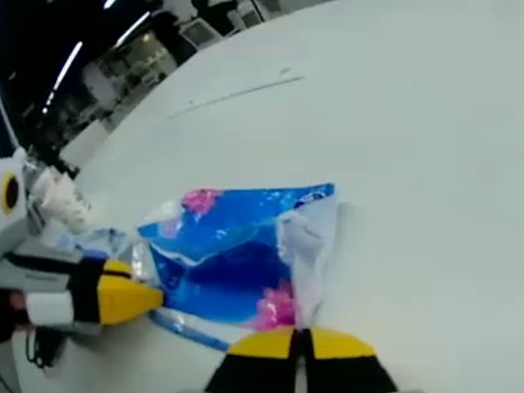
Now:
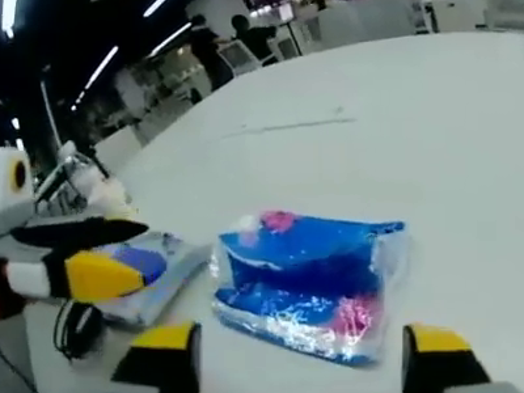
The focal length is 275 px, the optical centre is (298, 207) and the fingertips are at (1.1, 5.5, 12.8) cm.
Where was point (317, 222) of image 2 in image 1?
[242, 194]
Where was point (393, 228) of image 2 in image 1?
[322, 192]
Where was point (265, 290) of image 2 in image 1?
[190, 283]
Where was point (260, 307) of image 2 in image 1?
[186, 303]
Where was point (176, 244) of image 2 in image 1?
[119, 239]
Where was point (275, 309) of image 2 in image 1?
[200, 305]
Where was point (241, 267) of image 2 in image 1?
[163, 260]
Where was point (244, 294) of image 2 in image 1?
[172, 289]
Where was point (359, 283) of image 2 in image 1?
[281, 267]
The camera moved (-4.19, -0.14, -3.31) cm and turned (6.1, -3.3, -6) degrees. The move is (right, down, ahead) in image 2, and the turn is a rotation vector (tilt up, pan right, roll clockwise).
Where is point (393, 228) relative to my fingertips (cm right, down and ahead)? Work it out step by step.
Match in image 1: (322, 192)
Lens distortion: too large to triangulate
Depth by eye ≈ 19.3 cm
Right of the camera ≈ 7.0 cm
Down from the camera ≈ 1.6 cm
From the fingertips = (right, down, depth) - fingertips = (7.0, 1.6, 19.3) - (1.1, 5.5, 12.8) = (5.9, -3.9, 6.5) cm
Between the fingers? no
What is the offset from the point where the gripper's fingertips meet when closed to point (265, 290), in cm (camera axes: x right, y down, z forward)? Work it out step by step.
Match in image 1: (190, 283)
Lens distortion: too large to triangulate
Depth by eye ≈ 19.7 cm
Right of the camera ≈ -2.5 cm
Down from the camera ≈ 6.2 cm
From the fingertips = (right, down, depth) - fingertips = (-2.5, 6.2, 19.7) - (1.1, 5.5, 12.8) = (-3.6, 0.7, 6.9) cm
Between the fingers? no
